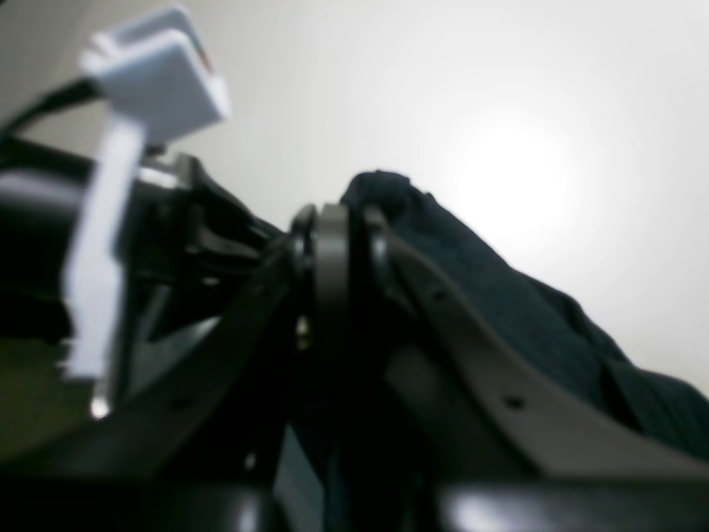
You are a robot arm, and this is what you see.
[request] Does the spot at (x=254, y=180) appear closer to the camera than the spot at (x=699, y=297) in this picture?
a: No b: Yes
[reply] a: No
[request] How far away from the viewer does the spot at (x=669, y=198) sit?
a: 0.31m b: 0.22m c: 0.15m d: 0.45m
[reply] b: 0.22m
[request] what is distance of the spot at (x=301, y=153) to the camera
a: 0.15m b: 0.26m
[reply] b: 0.26m
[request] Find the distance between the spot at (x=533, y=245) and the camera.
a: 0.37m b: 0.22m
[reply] b: 0.22m
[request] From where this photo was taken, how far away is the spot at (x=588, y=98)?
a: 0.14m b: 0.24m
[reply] b: 0.24m
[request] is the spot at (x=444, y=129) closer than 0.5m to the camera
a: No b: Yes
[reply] b: Yes
